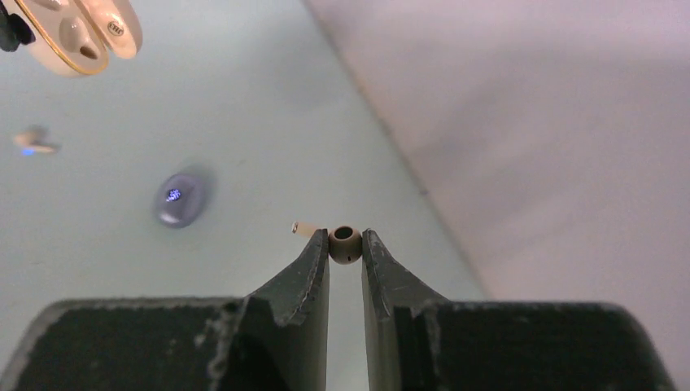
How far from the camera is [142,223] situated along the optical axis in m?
0.387

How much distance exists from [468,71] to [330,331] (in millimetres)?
405

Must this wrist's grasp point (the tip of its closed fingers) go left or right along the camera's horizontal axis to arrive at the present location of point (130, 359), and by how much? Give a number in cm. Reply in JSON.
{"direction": "left", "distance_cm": 1.9}

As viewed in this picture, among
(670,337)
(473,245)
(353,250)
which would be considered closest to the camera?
(353,250)

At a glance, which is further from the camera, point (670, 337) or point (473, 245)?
point (473, 245)

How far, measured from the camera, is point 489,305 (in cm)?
3.4

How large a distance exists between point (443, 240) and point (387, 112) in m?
0.249

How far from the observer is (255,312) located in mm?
38

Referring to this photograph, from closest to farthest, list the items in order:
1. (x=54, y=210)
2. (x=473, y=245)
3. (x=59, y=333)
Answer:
(x=59, y=333) → (x=54, y=210) → (x=473, y=245)

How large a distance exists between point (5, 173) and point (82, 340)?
0.436 m

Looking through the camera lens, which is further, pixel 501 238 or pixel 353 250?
pixel 501 238

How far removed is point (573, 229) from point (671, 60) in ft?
0.765

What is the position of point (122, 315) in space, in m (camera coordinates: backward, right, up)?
(-0.033, -0.022, -0.011)

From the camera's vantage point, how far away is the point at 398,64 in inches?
21.97

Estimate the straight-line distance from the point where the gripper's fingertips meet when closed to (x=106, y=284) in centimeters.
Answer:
33.0

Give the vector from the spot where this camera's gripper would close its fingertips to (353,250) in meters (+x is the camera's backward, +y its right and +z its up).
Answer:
(0.005, 0.003, -0.005)

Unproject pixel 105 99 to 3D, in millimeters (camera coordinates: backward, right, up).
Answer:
(-400, -280, 112)

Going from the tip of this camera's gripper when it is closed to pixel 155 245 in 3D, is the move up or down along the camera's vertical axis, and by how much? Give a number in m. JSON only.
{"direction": "down", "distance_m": 0.037}

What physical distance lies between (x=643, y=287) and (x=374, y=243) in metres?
0.527

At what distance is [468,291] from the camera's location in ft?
2.032

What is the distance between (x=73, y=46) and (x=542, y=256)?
60.2 cm

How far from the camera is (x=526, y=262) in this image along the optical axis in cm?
57.1

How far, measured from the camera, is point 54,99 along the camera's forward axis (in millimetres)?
374

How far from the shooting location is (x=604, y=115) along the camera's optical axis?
0.405 m

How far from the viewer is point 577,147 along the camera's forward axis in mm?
440

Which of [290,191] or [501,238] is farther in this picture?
[501,238]

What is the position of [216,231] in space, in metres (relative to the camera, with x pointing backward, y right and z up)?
(-0.425, -0.160, -0.042)
